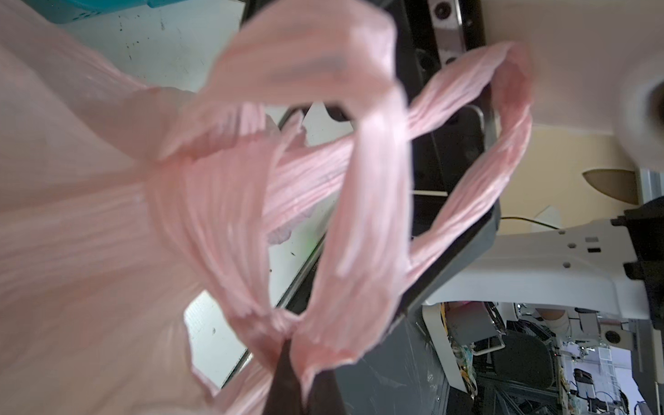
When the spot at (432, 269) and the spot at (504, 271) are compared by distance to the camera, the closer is the spot at (432, 269).
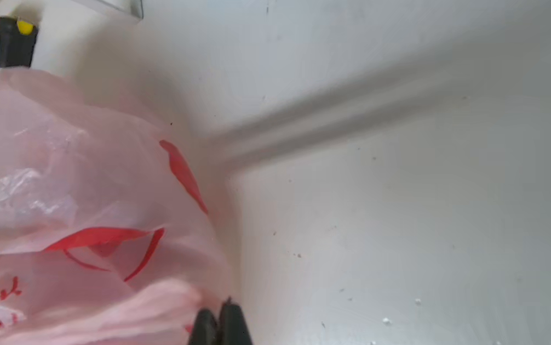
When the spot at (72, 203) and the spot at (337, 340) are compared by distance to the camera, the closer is the spot at (72, 203).
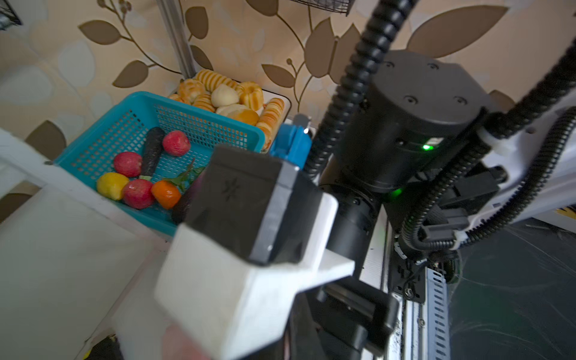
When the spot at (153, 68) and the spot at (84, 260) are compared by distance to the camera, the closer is the spot at (84, 260).
